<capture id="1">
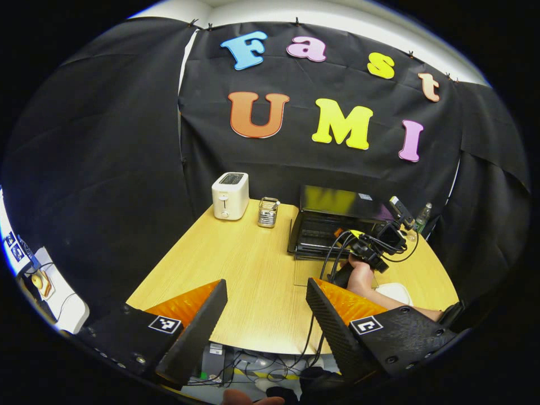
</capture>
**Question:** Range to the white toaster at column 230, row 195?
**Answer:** roughly 62.9cm

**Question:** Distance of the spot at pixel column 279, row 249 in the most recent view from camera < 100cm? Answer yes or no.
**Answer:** yes

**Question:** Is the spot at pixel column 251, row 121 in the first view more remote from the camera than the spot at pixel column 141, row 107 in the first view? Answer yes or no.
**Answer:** yes

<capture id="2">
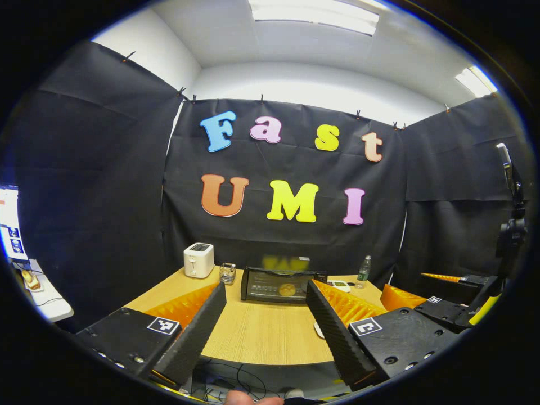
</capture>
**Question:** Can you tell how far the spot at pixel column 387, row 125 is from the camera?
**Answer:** roughly 111.1cm

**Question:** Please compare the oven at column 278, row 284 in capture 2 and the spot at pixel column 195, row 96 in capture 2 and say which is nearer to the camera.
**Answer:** the oven at column 278, row 284 in capture 2

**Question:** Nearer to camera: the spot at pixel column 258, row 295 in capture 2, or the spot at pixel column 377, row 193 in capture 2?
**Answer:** the spot at pixel column 258, row 295 in capture 2

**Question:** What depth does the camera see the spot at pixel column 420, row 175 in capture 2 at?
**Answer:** roughly 93.0cm

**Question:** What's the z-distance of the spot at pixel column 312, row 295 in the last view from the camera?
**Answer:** roughly 12.3cm

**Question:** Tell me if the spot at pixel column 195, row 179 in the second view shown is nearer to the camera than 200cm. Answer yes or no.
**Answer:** yes

